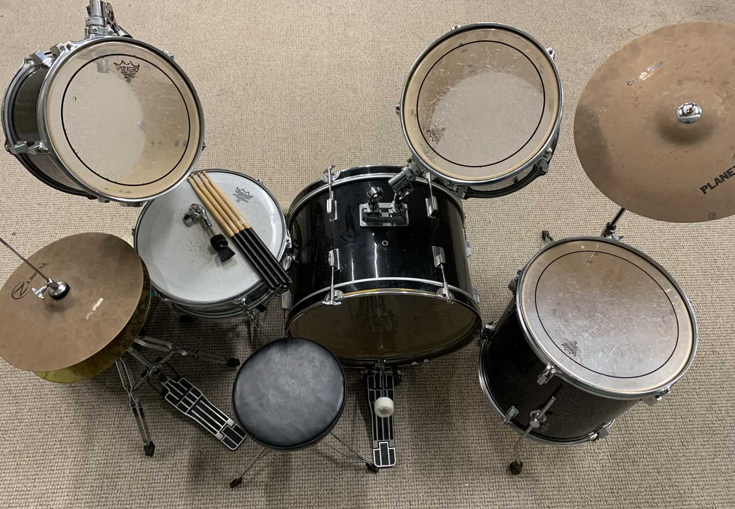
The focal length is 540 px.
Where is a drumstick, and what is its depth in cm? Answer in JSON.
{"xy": [248, 230], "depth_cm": 139.0}
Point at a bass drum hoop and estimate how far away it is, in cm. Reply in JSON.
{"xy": [393, 291], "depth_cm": 123.2}
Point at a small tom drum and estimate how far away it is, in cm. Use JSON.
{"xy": [483, 109], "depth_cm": 123.8}
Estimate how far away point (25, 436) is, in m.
1.539
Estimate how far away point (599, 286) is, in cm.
125.3
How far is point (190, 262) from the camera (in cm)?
136.9
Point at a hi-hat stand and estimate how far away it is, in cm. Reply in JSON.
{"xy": [176, 391], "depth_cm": 158.5}
